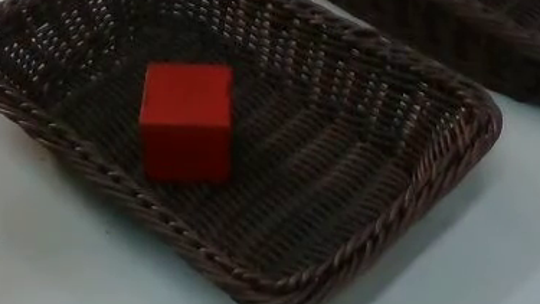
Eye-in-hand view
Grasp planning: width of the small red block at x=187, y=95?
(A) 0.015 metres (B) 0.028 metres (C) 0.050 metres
C
